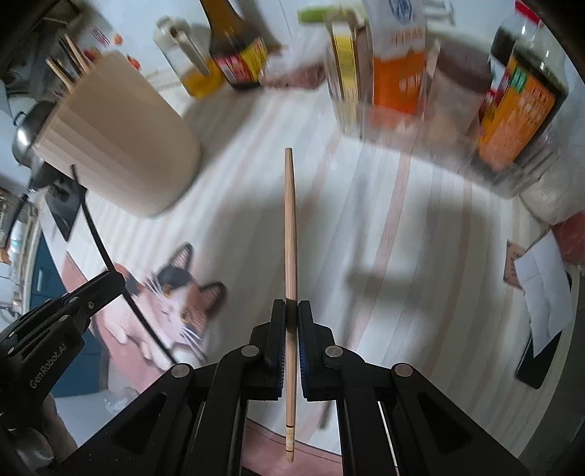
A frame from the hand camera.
What's the distance to pixel 334,174 from the camera position (m)? Roughly is fine. Around 0.24 meters
What's the distance to pixel 204,196 from the camera position (m)? Roughly is fine. Around 0.27 meters
What's the distance to pixel 147,284 from the camera position (m)? Roughly is fine. Around 0.26 meters
What's the distance to pixel 315,285 from the camera position (m)? Roughly is fine. Around 0.21 meters
What's the distance to pixel 155,177 from the camera position (m)? Roughly is fine. Around 0.22 meters
What's the distance to pixel 449,223 from the camera position (m)? Roughly is fine. Around 0.20 meters
Length of the straight line joining pixel 155,177 and pixel 315,285 (m)? Roughly is fine. Around 0.22 meters
